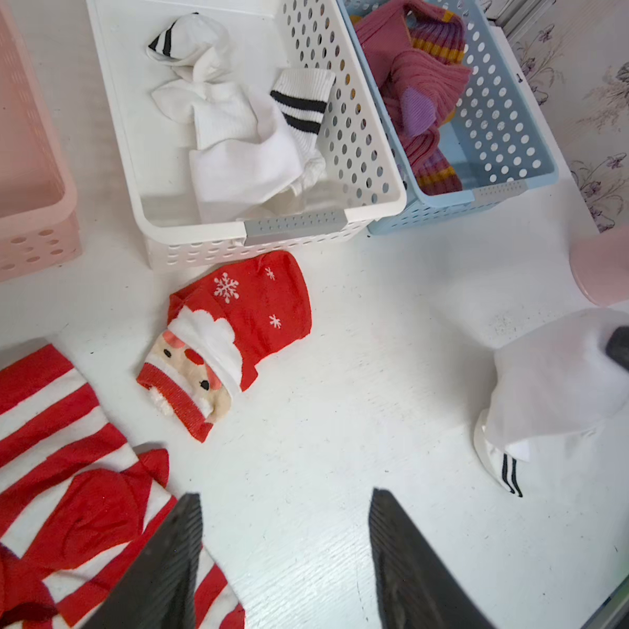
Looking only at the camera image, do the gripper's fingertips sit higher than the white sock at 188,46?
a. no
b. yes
a
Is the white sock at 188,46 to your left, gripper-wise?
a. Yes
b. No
a
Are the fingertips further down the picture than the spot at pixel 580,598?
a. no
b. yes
a
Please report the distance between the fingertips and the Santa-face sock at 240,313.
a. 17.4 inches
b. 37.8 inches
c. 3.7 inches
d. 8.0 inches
d
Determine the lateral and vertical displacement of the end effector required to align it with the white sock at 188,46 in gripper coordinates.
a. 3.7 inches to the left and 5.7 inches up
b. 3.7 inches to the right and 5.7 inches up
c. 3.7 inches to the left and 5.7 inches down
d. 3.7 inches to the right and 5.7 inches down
a
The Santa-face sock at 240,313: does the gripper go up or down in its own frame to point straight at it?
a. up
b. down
b
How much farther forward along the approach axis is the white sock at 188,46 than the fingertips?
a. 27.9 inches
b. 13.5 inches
b
